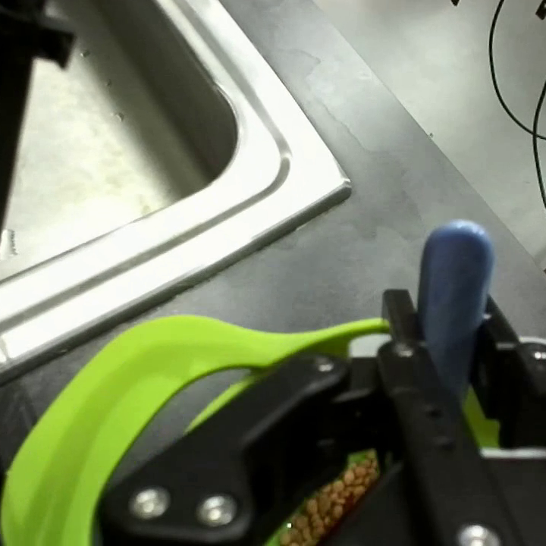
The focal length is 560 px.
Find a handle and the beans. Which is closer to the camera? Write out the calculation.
Handle: pixel (456, 280), depth ≈ 14.7 cm
Beans: pixel (332, 501), depth ≈ 22.9 cm
Comparison: 14.7 < 22.9
Answer: handle
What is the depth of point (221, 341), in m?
0.18
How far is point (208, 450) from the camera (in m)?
0.09
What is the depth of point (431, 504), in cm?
7.3
